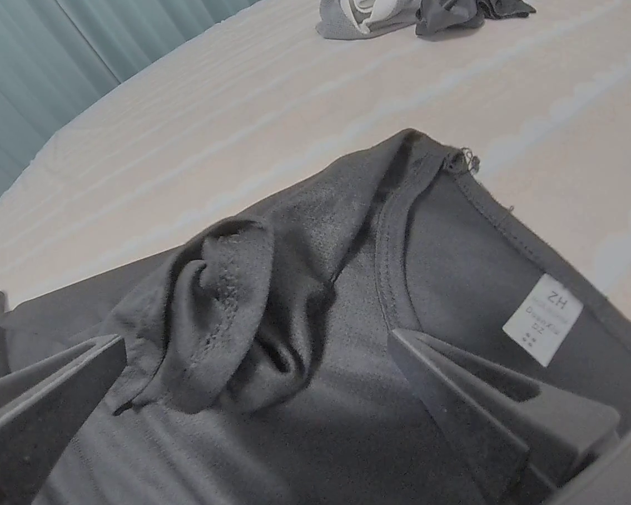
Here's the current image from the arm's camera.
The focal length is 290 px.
- How far does the spot at 327,384 lie from the point of view of this shot (mm)?
= 107
- what's the real distance the spot at 357,394 to the spot at 407,182
Use mm.
= 97
- What's the distance to the spot at 407,182 from the camera position (mm)?
= 141
- Along the viewing direction, how far away is the spot at 165,48 (mm)?
= 1040
- Depth to the spot at 357,394, please. Use mm.
= 103
- Need to know the nearer one: the spot at 59,64 or the spot at 318,285.
= spot at 318,285
- What's the depth to the spot at 191,421 (mm)?
= 110
